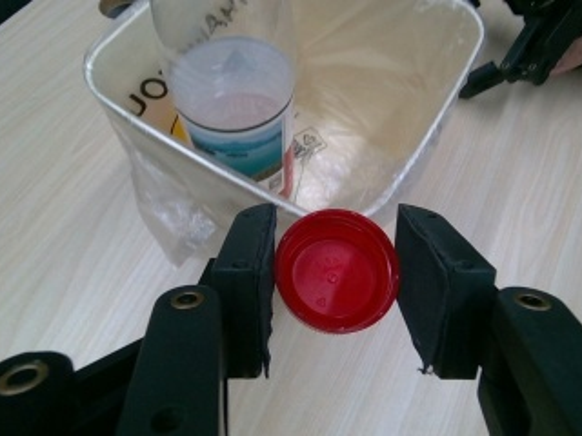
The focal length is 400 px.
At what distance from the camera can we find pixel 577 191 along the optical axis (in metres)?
0.32

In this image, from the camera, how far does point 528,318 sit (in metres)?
0.06

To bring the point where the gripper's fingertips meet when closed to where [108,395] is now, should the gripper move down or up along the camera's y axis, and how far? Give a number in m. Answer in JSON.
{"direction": "down", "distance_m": 0.022}

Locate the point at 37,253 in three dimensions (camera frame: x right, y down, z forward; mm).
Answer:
(-189, 27, 299)

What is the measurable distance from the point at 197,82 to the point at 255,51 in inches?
1.10

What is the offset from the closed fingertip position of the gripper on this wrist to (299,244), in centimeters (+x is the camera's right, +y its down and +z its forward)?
(-1.1, -0.1, -1.8)

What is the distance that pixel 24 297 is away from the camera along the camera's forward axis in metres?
0.28

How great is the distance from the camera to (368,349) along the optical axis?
0.27m

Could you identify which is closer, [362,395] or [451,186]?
[362,395]

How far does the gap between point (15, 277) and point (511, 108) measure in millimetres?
435

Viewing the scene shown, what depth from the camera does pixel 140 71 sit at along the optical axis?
0.22m

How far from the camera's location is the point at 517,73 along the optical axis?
0.32 m

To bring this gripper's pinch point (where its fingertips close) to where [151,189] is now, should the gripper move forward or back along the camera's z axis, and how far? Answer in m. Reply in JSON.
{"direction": "forward", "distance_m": 0.081}

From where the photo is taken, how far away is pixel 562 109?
0.36m

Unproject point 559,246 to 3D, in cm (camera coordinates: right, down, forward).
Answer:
(20.9, 2.2, 29.8)

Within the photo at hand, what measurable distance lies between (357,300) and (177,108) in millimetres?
140

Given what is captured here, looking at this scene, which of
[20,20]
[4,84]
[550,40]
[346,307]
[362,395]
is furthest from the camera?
[20,20]

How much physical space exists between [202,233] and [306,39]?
0.562ft

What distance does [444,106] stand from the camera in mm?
176

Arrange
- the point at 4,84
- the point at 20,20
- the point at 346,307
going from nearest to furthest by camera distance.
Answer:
the point at 346,307 < the point at 4,84 < the point at 20,20

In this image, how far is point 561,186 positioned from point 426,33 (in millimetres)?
194

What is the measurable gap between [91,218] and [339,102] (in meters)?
0.21

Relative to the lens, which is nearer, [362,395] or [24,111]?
[362,395]

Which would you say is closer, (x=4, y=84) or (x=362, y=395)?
(x=362, y=395)

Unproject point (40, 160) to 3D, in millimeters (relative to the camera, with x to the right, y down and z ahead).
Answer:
(-208, -48, 334)

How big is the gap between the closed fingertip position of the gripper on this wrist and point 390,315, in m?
0.18

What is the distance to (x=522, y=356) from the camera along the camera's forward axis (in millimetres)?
59
